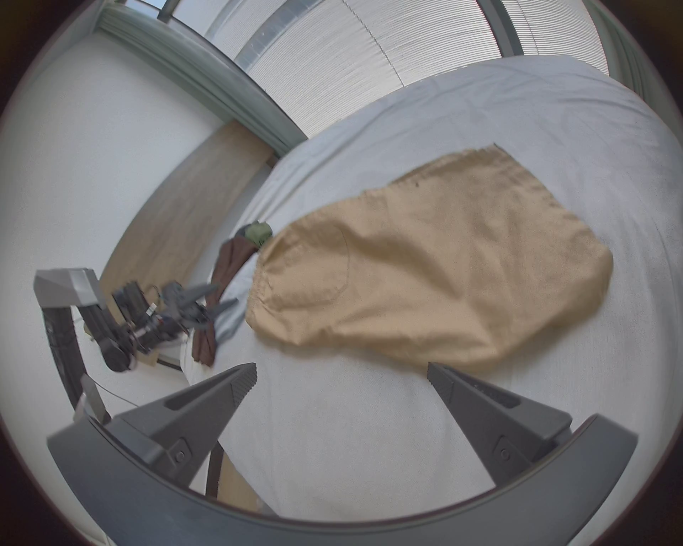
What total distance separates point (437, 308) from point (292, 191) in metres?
0.609

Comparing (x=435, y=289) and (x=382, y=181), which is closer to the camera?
(x=435, y=289)

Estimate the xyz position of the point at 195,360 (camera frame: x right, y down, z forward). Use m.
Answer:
(-0.404, 0.243, 0.402)

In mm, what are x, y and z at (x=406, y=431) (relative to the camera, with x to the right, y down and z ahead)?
(59, 144, 130)

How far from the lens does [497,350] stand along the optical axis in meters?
0.109

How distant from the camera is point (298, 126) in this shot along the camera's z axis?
1.049 meters

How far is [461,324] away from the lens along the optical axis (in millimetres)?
142

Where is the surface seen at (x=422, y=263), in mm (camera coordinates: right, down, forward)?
(90, -11, 192)

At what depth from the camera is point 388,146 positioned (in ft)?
1.219

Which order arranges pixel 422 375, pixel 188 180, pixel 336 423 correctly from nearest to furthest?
pixel 422 375
pixel 336 423
pixel 188 180

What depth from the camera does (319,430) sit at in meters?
0.176

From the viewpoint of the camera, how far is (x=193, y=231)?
2.532ft

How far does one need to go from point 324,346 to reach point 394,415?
4.74 inches

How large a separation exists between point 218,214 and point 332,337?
102.8cm

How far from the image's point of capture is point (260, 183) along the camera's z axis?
109.6 cm

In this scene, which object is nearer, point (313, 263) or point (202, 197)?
point (313, 263)

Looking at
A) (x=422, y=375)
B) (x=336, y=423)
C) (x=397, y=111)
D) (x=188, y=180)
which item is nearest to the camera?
(x=422, y=375)

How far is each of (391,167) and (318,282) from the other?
10.25 inches

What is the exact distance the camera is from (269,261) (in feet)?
1.195

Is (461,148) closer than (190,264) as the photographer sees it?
Yes

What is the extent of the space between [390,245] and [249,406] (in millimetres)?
345

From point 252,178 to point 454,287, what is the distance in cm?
128.3

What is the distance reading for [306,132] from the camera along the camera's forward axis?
3.554ft
